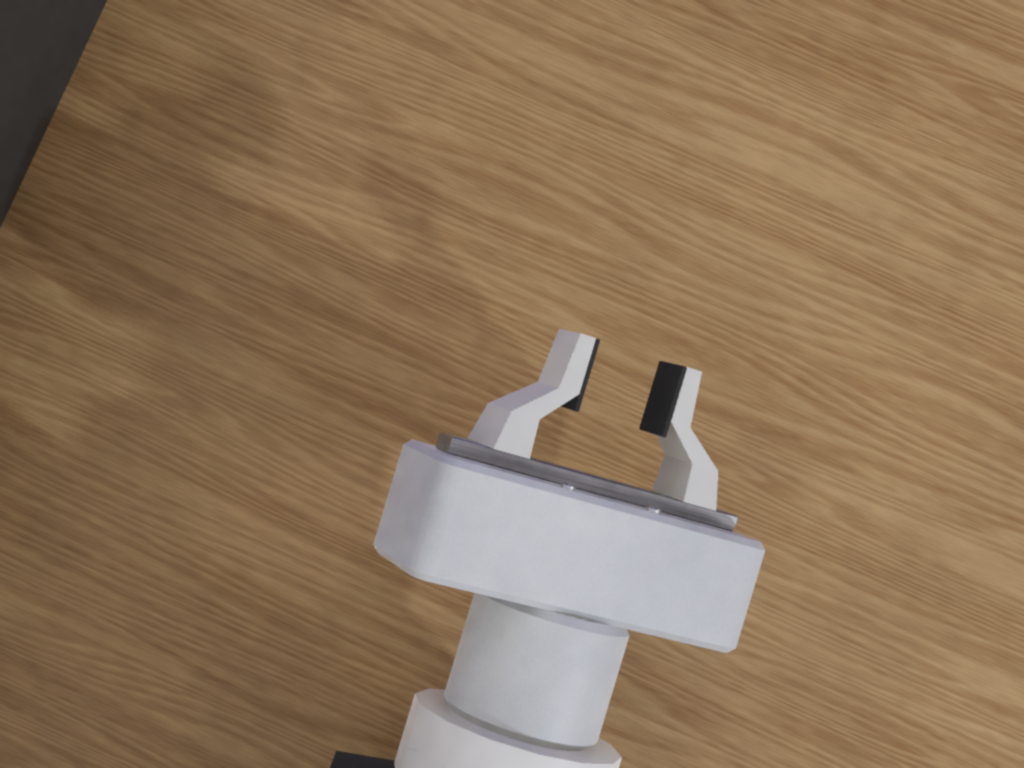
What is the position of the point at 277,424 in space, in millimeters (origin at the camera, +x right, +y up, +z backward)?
(-95, -16, -686)

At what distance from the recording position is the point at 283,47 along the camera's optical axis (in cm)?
69.7

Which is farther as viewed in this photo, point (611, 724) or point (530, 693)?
point (611, 724)

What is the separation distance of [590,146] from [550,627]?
0.22 meters

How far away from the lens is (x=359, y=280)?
27.18 inches

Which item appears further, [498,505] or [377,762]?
[377,762]

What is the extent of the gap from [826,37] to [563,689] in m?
0.30

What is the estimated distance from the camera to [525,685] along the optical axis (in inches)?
22.30

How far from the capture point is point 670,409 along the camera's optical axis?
59.2 cm

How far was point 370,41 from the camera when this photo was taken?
69.8cm

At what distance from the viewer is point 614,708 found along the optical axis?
678 millimetres

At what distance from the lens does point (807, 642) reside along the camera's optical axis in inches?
26.78

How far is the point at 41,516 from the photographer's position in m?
0.68

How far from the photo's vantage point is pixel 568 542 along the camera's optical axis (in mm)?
567

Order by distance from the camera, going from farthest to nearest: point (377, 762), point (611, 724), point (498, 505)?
point (611, 724) > point (377, 762) > point (498, 505)

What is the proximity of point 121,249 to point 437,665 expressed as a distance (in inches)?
8.37

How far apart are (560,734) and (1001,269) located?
0.902ft

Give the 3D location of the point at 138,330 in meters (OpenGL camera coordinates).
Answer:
(-0.152, 0.022, -0.689)

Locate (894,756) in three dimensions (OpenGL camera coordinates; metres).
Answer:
(0.153, -0.149, -0.677)

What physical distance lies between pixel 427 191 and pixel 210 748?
241mm

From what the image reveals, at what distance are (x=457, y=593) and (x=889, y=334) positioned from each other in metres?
0.20

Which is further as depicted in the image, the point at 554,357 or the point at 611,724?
the point at 611,724

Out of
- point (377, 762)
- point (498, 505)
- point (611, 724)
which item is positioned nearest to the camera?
point (498, 505)
